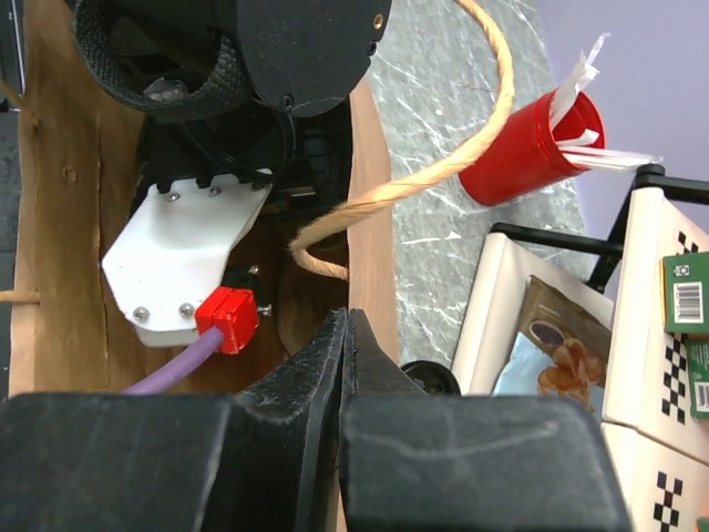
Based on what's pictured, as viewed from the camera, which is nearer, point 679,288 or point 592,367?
point 679,288

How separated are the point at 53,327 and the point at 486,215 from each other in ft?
1.802

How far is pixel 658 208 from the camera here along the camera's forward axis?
41.5 centimetres

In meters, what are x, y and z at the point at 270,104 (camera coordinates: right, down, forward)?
(-0.023, -0.040, 0.108)

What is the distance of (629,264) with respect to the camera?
1.319 feet

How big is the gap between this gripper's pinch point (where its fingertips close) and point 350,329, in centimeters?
2.9

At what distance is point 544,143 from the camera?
49.1 centimetres

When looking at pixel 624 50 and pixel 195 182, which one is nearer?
pixel 195 182

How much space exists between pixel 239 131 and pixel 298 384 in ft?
0.458

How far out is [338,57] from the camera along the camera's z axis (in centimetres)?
11.5

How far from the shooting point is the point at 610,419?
35.4cm

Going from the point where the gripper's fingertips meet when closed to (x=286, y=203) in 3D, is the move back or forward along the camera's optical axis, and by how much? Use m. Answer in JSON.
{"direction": "forward", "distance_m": 0.054}

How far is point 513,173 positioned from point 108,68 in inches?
19.60

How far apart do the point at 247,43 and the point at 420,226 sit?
0.482 m

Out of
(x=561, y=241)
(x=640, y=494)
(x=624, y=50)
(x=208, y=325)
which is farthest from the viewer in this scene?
(x=624, y=50)

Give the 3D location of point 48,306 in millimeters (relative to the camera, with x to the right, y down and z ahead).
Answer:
(-134, 18, 184)

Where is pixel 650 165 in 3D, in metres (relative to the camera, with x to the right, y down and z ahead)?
(0.292, -0.099, 0.438)

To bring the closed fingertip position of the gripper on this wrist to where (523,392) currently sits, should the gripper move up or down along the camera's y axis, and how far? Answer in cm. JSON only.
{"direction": "down", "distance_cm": 14.4}

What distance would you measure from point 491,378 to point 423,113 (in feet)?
1.191

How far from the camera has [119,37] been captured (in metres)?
0.140

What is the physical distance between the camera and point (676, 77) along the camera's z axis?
604 mm

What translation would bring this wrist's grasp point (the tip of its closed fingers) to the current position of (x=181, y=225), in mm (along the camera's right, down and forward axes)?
(-71, -34, 33)

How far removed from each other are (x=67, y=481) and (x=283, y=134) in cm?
17.8

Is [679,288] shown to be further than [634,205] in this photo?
No

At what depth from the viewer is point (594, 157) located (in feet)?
1.625

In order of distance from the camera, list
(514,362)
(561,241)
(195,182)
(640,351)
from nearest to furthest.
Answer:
(195,182)
(640,351)
(514,362)
(561,241)

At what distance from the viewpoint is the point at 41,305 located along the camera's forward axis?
0.181 meters
